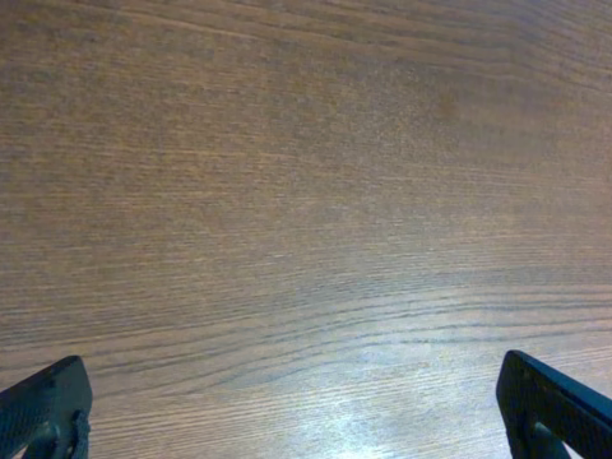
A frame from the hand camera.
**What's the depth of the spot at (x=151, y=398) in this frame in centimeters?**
19 centimetres.

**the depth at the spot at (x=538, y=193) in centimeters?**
27 centimetres.

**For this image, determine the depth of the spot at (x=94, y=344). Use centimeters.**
18 centimetres.

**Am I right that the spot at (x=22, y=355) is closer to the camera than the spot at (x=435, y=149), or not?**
Yes.

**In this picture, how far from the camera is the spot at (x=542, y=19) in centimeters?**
25 centimetres.

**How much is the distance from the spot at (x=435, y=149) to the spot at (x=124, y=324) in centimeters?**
18 centimetres.

